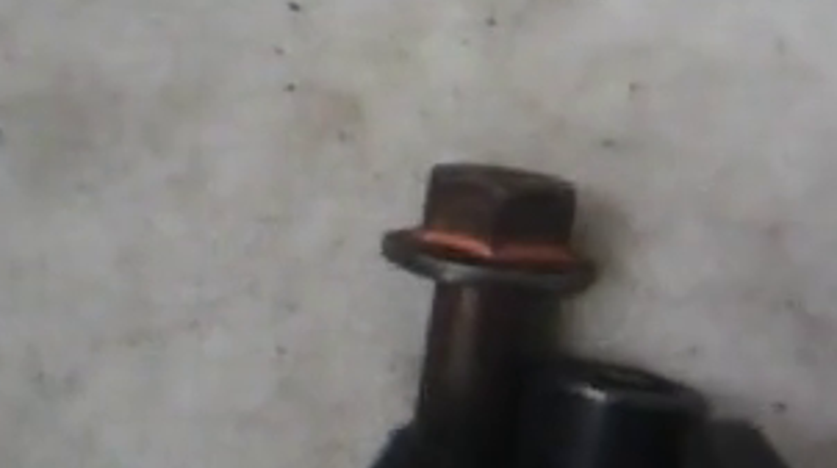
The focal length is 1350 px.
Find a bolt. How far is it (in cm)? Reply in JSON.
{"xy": [500, 261], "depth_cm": 11.8}
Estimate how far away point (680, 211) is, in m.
0.132
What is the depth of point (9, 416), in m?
0.138
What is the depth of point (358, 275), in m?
0.135
